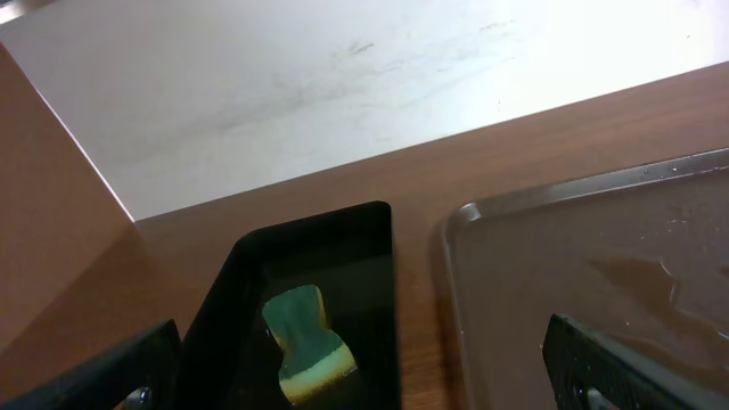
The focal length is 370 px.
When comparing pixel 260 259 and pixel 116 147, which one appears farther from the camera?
pixel 116 147

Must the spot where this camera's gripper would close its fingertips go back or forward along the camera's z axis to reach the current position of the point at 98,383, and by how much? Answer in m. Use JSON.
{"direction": "back", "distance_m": 0.030}

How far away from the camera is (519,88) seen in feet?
1.885

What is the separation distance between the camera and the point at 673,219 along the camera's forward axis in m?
0.304

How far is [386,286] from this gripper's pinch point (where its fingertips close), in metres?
0.264

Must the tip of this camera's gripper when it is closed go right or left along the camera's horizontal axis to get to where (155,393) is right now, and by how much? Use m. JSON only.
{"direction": "left", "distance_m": 0.047}

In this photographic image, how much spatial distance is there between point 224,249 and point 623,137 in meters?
0.540

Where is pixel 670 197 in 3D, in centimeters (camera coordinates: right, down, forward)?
(27.2, -0.7, 32.6)

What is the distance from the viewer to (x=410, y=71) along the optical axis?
1.870 feet

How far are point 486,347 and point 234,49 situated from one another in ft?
1.775

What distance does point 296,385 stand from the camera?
0.901 ft

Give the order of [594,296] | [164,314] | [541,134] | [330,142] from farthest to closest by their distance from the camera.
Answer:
[330,142], [541,134], [164,314], [594,296]

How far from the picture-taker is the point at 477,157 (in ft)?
1.712

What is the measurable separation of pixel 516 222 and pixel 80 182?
0.721 metres

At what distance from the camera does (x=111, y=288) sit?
53.2 cm

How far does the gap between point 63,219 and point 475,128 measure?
27.62 inches

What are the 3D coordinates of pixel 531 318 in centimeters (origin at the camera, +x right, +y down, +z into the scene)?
(12.2, 8.3, 27.1)

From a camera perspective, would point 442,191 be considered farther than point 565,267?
Yes

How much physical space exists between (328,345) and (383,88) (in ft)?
1.398

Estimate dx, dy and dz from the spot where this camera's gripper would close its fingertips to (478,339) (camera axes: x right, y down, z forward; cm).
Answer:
(8.3, 6.4, 17.4)

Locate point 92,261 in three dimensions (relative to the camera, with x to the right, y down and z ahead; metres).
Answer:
(-0.477, 0.097, 0.640)

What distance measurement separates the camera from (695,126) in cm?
41.6

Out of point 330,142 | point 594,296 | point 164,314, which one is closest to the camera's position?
point 594,296

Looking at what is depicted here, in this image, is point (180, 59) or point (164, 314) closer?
point (164, 314)

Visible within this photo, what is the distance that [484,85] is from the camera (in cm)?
57.5

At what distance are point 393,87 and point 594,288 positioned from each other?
0.418m

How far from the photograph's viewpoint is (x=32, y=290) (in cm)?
53.9
